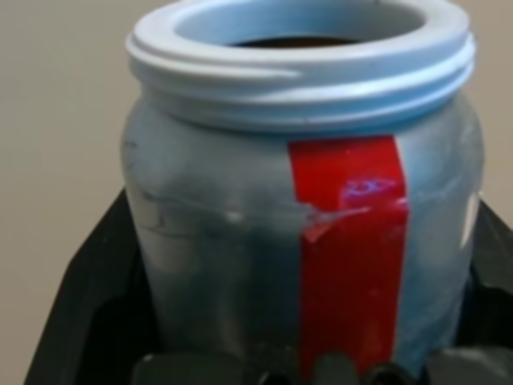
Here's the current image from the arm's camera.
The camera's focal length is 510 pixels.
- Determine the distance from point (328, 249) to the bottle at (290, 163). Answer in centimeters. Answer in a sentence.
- distance from point (328, 249) to the bottle at (290, 163) is roughly 1.2 centimeters
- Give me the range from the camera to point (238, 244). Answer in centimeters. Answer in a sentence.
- The distance between the camera and point (238, 244) comes out to 6.6 centimeters.
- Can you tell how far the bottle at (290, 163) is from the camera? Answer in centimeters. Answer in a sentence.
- The estimated depth of the bottle at (290, 163) from the camera is 6.4 centimeters.
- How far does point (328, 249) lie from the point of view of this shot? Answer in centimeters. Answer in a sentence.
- Seen from the camera, point (328, 249) lies at a depth of 6.5 centimeters.
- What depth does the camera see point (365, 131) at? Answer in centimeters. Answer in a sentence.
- The z-distance from the camera to point (365, 131) is 6.5 centimeters.
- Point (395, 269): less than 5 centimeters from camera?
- nope
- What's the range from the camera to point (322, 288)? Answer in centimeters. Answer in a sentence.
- The depth of point (322, 288) is 6.8 centimeters.
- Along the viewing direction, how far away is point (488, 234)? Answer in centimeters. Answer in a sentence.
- Seen from the camera, point (488, 234) lies at a depth of 9.0 centimeters.
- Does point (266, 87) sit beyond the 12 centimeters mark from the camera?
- nope
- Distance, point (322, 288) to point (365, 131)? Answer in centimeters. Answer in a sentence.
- Point (322, 288) and point (365, 131) are 2.1 centimeters apart.
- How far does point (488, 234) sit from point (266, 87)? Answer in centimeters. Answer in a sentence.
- The straight-line distance between point (266, 87) and point (488, 234) is 5.3 centimeters.
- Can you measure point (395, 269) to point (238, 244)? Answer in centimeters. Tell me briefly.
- Straight-line distance, point (395, 269) to point (238, 244): 2.1 centimeters.
